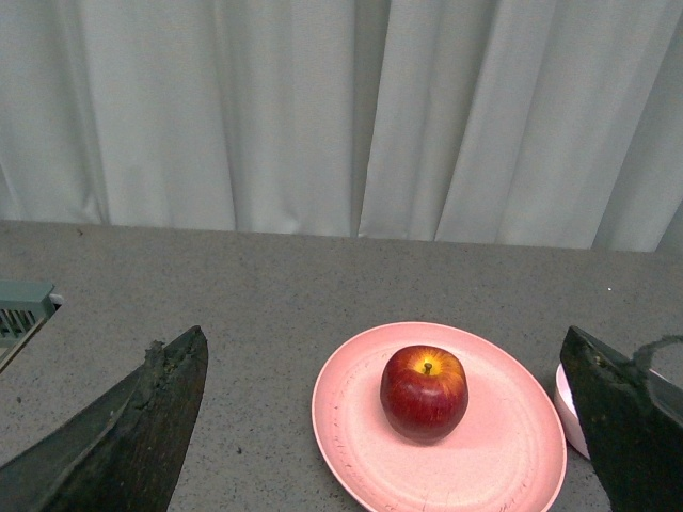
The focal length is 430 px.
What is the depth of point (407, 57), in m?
0.542
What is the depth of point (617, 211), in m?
0.696
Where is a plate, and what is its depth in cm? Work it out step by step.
Position in the image: (502, 461)
Opposite edges: (312, 417), (557, 417)
Apparent size = 557 - 312 = 245 px
Real size ≈ 22.6 cm
Distance from the camera = focal length × real size / apparent size = 430 × 22.6 / 245 = 39.7 cm
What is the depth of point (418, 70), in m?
0.554
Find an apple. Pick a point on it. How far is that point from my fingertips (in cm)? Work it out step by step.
Where the fingertips would meet: at (384, 339), depth ≈ 10.2 cm
Apple: at (423, 389), depth ≈ 35.1 cm
Ahead = object depth - fingertip depth = 35.1 - 10.2 = 24.9 cm
Right of the fingertips ≈ 5.8 cm
Down from the fingertips ≈ 8.7 cm
Distance = √(ahead² + right² + down²) = √(24.9² + 5.8² + 8.7²) = 27.0 cm
